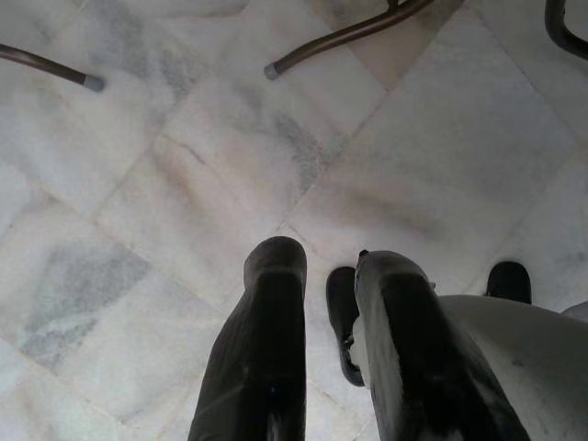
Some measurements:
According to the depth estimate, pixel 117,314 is 0.668m from the camera.
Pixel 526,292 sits 0.635m from the camera.
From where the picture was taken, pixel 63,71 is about 0.650m away.
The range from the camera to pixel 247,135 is 0.683m.
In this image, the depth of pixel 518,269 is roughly 0.649m.
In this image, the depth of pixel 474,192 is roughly 0.669m.
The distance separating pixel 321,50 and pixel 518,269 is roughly 0.506m.
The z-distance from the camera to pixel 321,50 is 0.651m.
